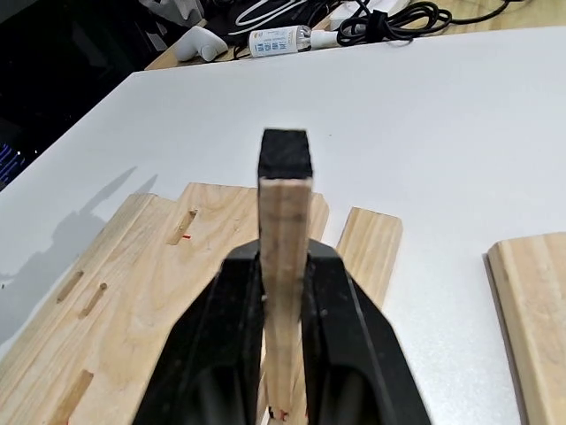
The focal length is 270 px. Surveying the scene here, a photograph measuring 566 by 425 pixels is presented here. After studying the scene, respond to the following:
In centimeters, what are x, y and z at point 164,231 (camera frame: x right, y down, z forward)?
(-10.4, 0.2, 23.6)

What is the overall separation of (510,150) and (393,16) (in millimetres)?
264

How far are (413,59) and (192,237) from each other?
0.320 m

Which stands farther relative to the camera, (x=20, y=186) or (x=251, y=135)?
(x=20, y=186)

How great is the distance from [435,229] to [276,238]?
6.45 inches

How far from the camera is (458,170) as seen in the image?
0.213m

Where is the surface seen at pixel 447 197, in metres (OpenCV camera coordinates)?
(0.124, -0.024, 0.203)

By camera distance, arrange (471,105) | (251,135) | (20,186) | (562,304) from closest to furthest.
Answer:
(562,304)
(471,105)
(251,135)
(20,186)

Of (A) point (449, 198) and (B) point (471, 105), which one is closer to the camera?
(A) point (449, 198)

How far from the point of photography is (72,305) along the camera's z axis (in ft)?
0.724

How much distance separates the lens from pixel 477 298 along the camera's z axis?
0.527 feet

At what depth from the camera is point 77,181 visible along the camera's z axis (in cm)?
38.4

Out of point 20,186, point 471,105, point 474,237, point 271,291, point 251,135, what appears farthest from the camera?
point 20,186

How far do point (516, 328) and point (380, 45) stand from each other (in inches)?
14.21

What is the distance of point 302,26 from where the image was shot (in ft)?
1.319

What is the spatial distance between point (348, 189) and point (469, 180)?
0.090 m

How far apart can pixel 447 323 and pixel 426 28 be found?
371mm

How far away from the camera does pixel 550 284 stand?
0.458 ft

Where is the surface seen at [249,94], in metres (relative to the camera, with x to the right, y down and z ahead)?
(-0.047, -0.191, 0.382)

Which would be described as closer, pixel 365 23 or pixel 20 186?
pixel 365 23

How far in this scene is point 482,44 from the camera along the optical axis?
0.961 feet

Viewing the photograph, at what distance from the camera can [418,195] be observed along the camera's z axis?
0.211 m

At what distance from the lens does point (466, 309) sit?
159 millimetres
